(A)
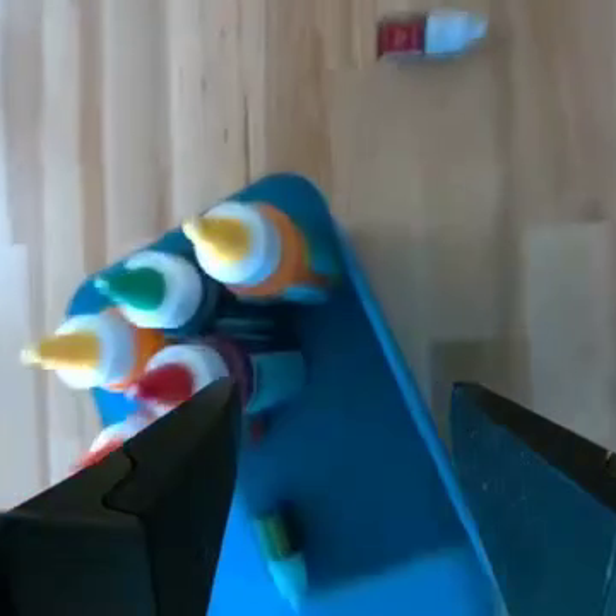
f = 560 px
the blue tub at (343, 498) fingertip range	6 inches.
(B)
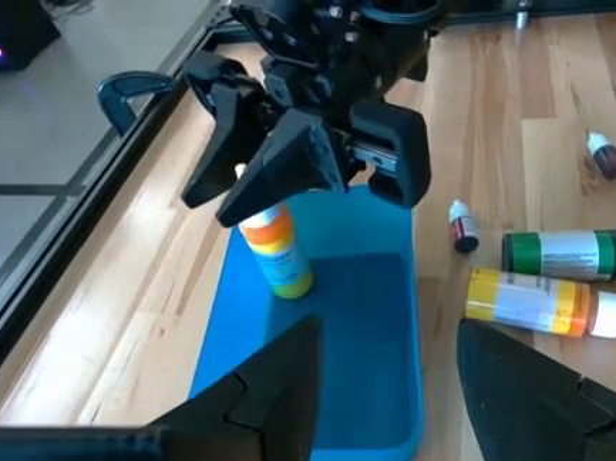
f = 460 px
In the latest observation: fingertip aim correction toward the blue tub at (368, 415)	Left 0 inches, then down 5 inches.
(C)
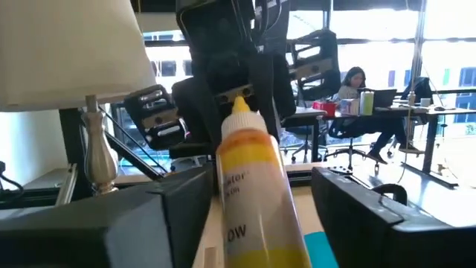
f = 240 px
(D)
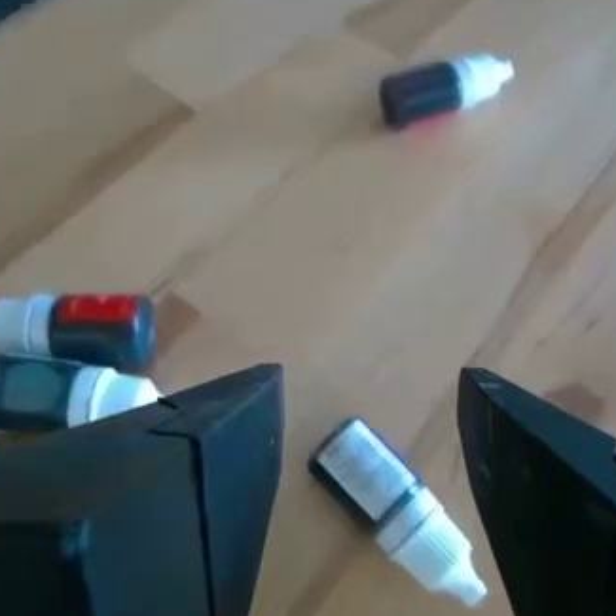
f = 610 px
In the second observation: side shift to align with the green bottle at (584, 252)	Right 5 inches.
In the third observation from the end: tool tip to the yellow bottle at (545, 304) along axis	6 inches.
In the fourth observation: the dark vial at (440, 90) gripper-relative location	Right 1 inch, then up 2 inches, then forward 5 inches.
